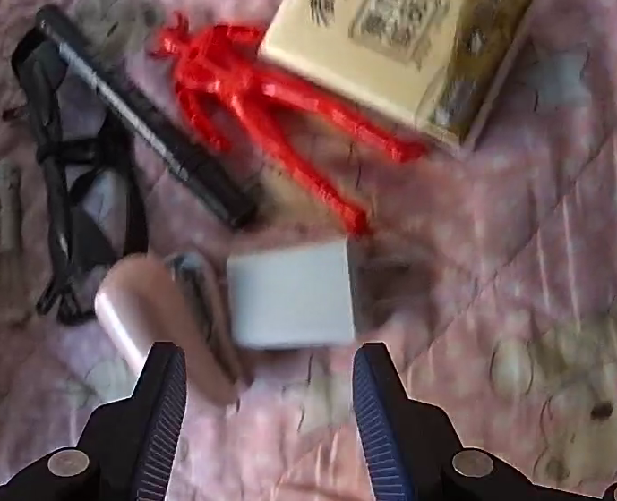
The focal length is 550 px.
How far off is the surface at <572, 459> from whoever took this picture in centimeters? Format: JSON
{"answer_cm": 14.8}
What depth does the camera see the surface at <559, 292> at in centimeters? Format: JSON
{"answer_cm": 15.4}
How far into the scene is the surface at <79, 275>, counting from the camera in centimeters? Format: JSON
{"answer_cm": 19.8}
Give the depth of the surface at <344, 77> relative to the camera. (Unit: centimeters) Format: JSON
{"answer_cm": 16.1}
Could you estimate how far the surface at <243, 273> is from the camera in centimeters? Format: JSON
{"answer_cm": 17.5}
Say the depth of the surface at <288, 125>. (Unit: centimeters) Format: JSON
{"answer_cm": 19.1}
